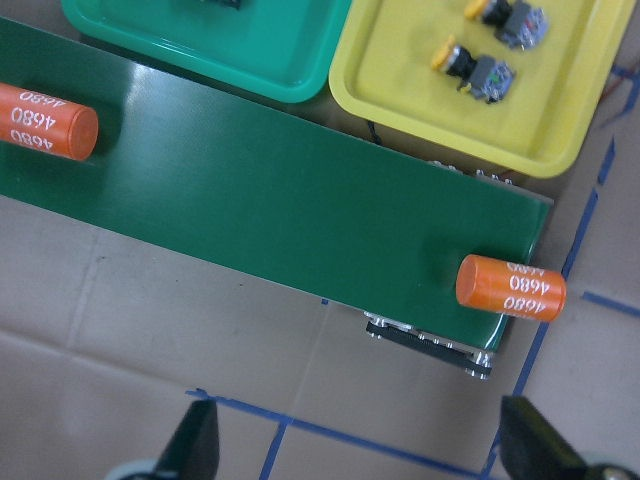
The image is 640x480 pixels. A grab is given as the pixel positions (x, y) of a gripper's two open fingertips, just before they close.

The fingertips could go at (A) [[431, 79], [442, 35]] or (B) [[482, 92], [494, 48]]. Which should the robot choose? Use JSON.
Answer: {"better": "A", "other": "finger_hits_object"}

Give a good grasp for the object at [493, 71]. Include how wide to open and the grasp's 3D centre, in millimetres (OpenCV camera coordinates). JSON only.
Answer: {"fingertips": [[455, 101], [480, 48]], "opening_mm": 58, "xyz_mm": [146, -166, 474]}

